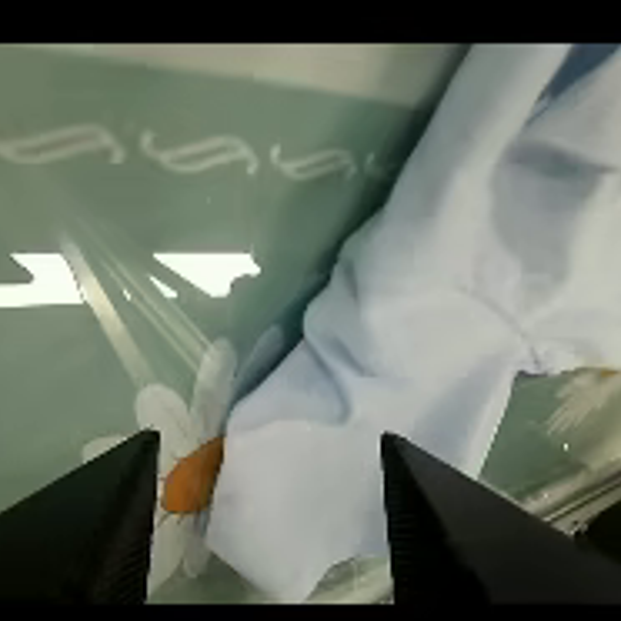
Is the spot at <482, 338> located more distant from the camera compared to the spot at <305, 348>?
yes

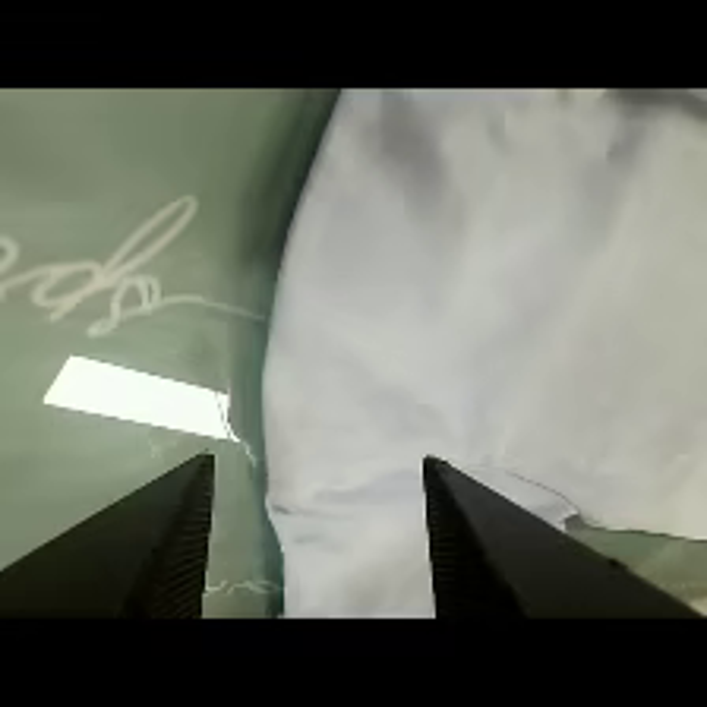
Is the spot at <692, 459> located more distant from the camera compared to the spot at <200, 197>?
yes

